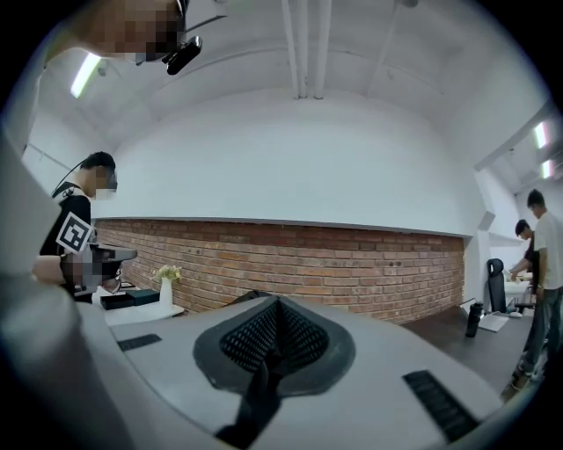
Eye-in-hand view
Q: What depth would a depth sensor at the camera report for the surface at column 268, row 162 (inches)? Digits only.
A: 33.2
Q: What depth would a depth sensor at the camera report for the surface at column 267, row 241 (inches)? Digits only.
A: 33.5
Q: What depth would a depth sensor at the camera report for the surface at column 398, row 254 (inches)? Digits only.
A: 29.3
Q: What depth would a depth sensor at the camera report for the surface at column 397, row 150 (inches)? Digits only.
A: 31.4
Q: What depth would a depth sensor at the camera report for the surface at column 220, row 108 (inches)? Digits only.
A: 42.9
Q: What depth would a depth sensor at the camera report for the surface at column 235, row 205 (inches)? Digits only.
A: 31.0
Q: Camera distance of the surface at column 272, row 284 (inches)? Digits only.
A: 30.6
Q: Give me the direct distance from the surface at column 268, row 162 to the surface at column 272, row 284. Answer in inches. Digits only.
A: 31.3
